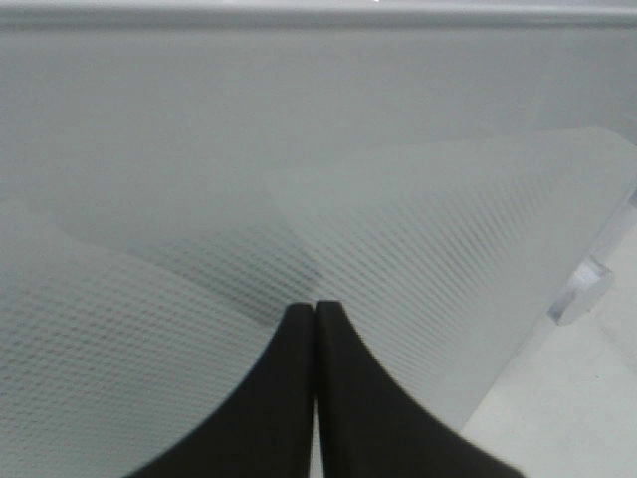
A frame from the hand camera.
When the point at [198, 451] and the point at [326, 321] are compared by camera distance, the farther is the point at [326, 321].
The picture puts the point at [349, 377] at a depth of 3 in.
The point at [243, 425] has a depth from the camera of 3 in.
